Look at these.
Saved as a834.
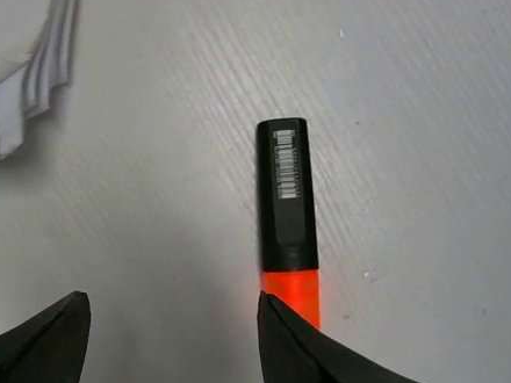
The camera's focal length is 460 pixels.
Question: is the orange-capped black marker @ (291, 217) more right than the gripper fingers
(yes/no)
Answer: yes

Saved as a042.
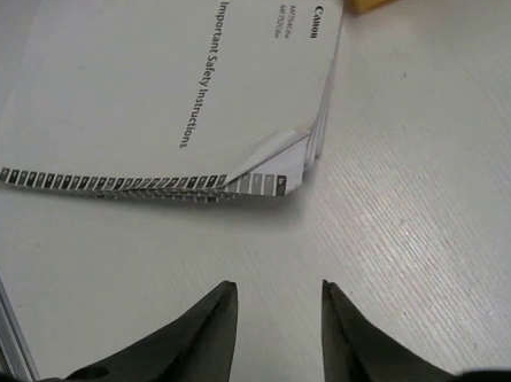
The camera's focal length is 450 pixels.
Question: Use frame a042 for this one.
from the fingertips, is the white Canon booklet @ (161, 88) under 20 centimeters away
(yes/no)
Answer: no

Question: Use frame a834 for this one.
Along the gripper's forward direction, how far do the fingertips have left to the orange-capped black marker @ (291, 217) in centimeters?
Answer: approximately 6.8 centimeters

